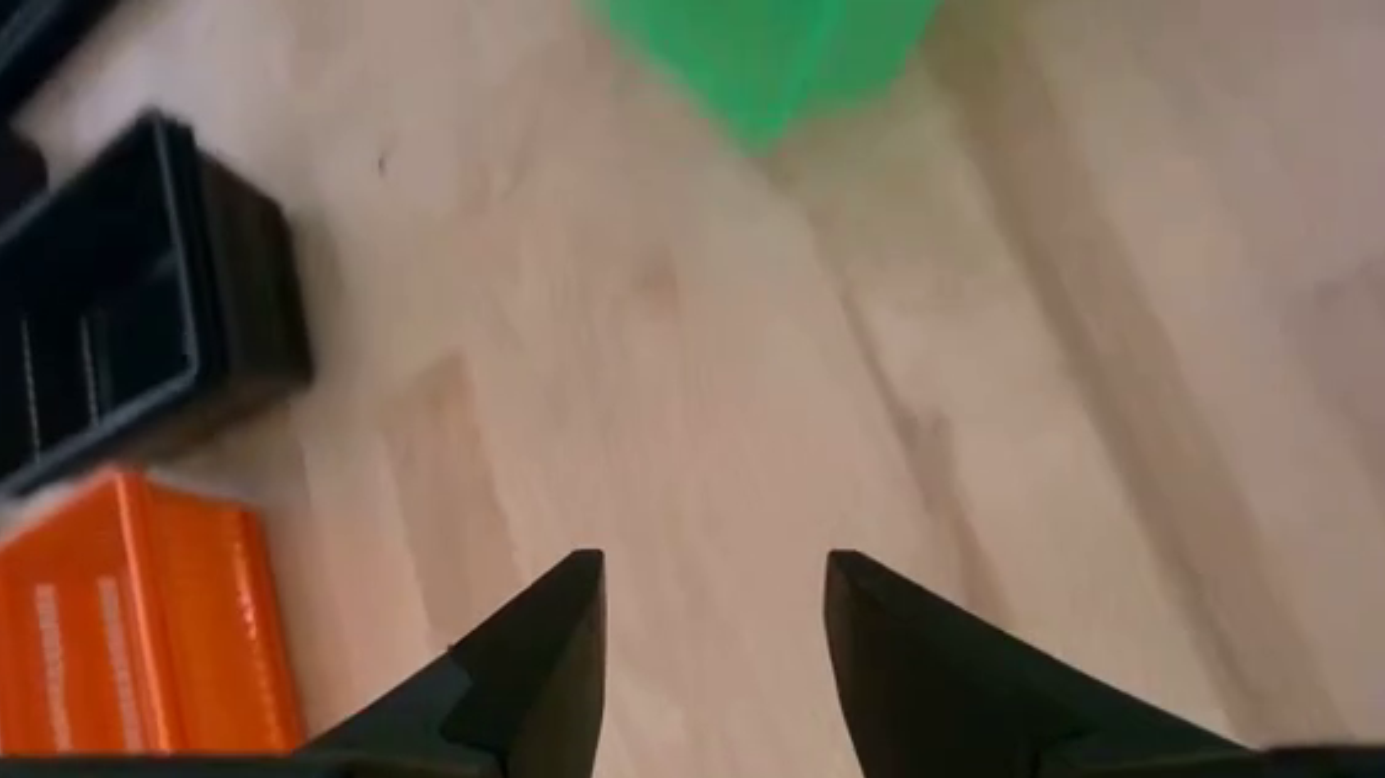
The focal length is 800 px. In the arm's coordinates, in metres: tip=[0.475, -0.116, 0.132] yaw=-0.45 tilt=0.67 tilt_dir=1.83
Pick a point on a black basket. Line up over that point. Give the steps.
Black basket: at (134, 318)
Going straight down, the gripper lands at: (905, 575)
Error right in the picture ≈ -0.353 m
Error up in the picture ≈ 0.123 m
Picture right, in the arm's axes = (cos(yaw), sin(yaw)) = (cos(-0.45), sin(-0.45)) = (0.900, -0.435)
Picture up, in the arm's axes = (-sin(yaw), cos(yaw)) = (0.435, 0.900)
Move = error right × picture right + error up × picture up = -0.353 × (0.900, -0.435) + 0.123 × (0.435, 0.900) = (-0.264, 0.264) m
Goal = tip + move = (0.475, -0.116) + (-0.264, 0.264) = (0.211, 0.148) m
Length of the move = √((-0.264)² + 0.264²) = 0.373 m
Lined up before moving (within 0.02 m)? 0.373 ≥ 0.02, so no
